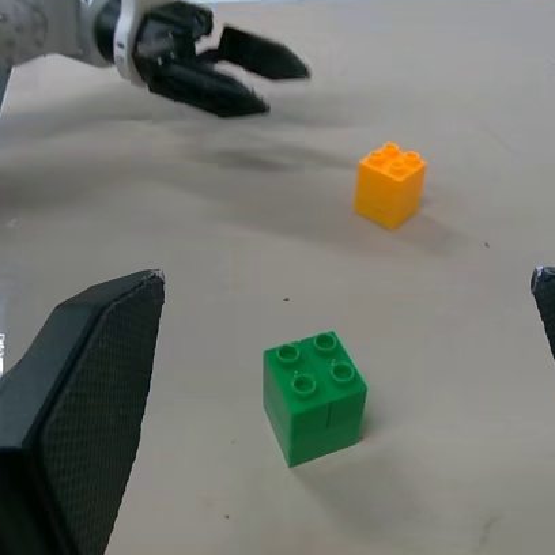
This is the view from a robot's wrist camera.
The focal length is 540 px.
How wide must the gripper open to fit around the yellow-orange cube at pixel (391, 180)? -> It's about 42 mm across.
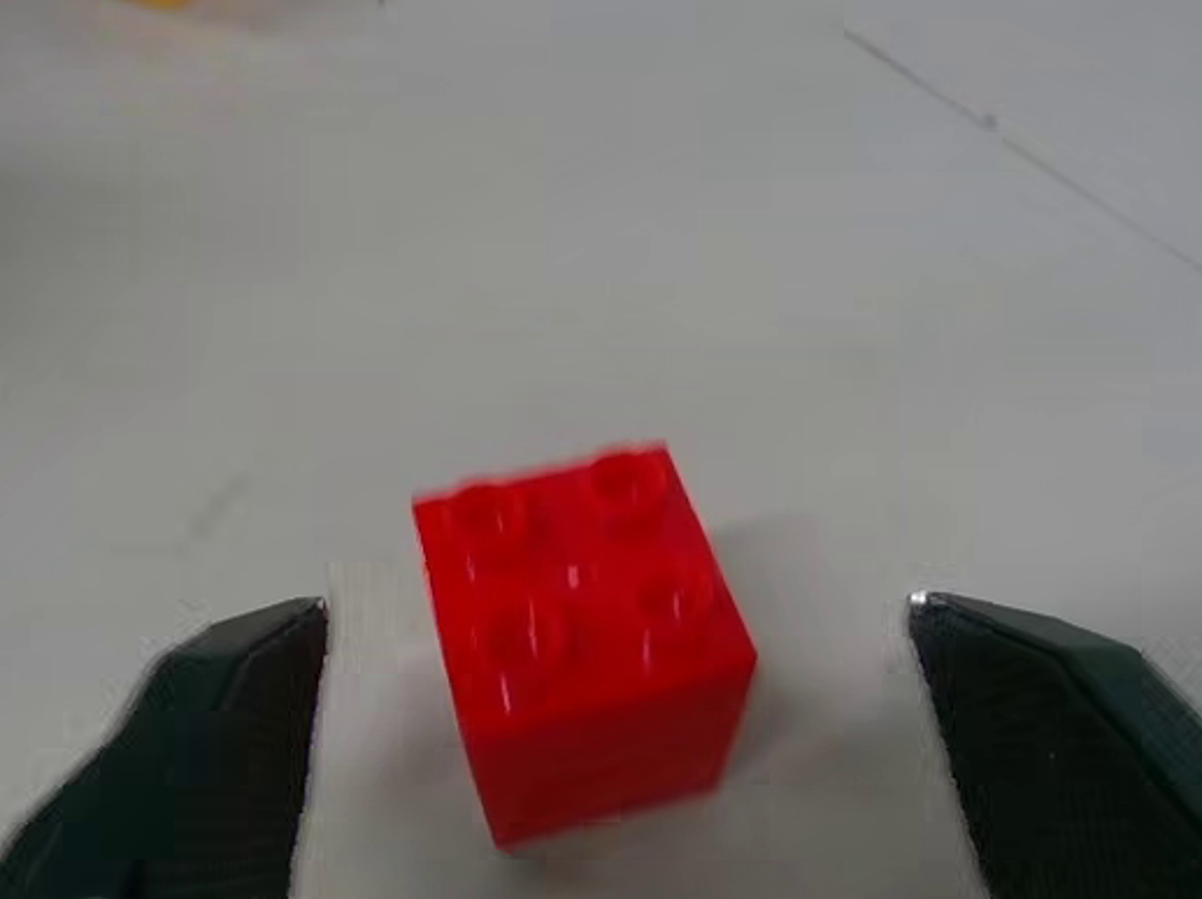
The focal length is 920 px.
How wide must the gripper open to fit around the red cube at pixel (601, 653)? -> It's about 32 mm across.
